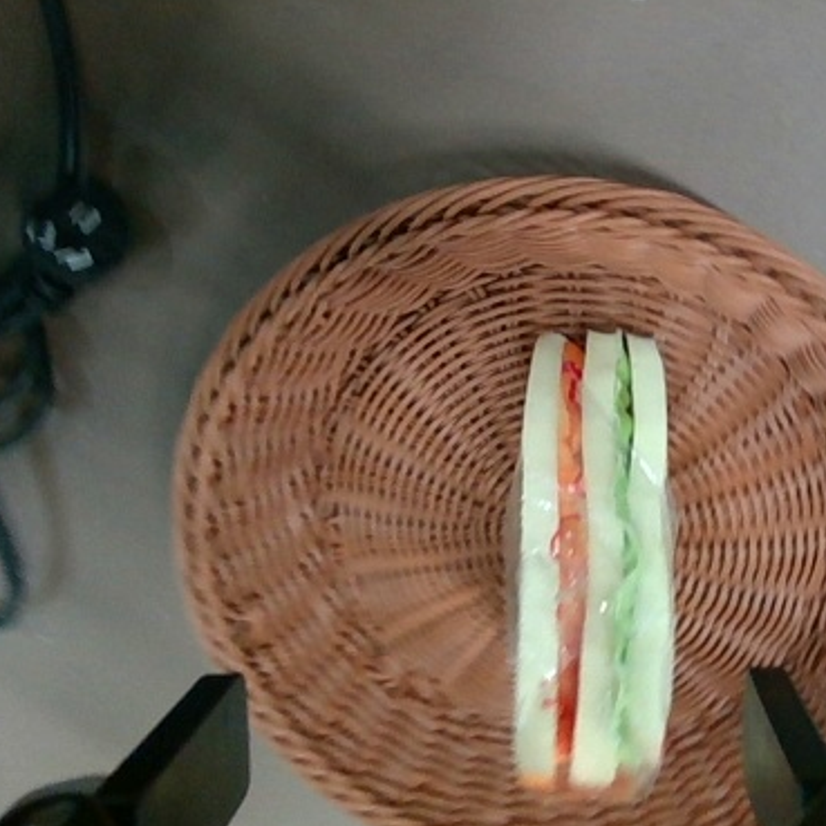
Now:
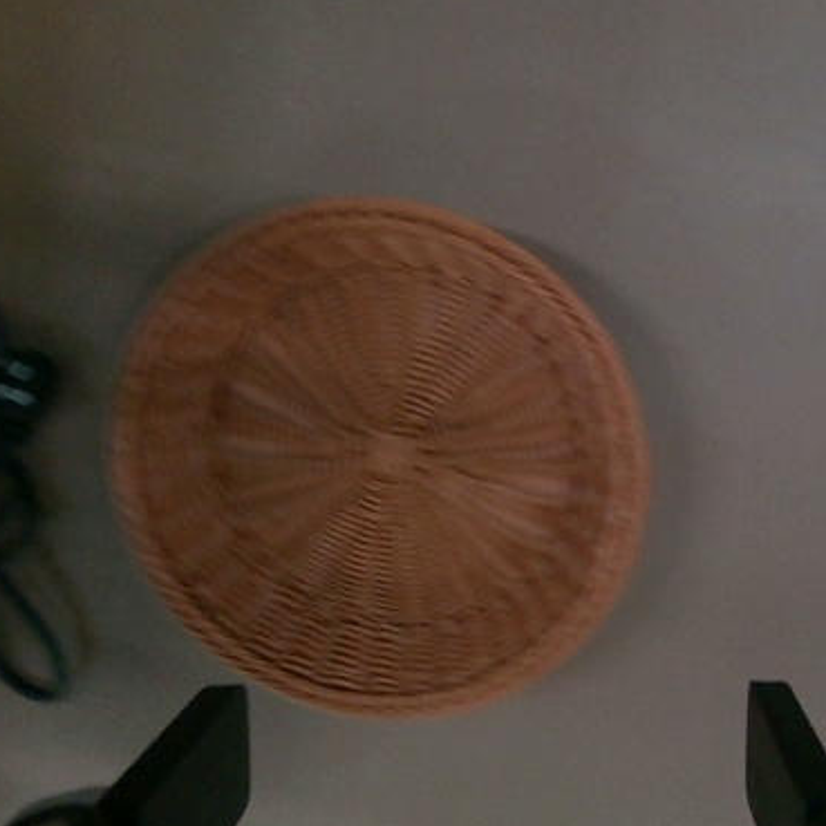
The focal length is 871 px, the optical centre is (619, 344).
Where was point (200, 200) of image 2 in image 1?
[438, 71]
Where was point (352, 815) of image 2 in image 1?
out of view
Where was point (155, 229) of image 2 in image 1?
[354, 86]
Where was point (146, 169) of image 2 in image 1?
out of view
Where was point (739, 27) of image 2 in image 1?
out of view
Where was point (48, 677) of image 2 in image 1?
out of view
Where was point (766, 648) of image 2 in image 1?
out of view
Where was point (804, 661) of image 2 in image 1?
out of view
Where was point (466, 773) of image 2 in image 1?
out of view
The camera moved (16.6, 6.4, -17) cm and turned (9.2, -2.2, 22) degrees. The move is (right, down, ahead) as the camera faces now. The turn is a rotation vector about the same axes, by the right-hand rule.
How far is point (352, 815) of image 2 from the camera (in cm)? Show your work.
Match in image 1: out of view, so can't triangulate
Depth by eye ≈ 56.2 cm
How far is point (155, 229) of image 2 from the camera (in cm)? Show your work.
Match in image 1: (354, 86)
Lens distortion: small
Corrected for the turn = (354, 86) rotated by (-9.2, 2.2, -22) degrees = (347, 337)
Shift in x = 347 - 155 = 192 px
Pixels from centre = 347 - 619 = -272 px
Depth = (focal length × move right - pixels from centre × move ahead) / shift = (871 × 16.6 - (-272) × (-17)) / 192 = (14458.6 - 4624) / 192 = 9834.6 / 192 = 51.2 cm
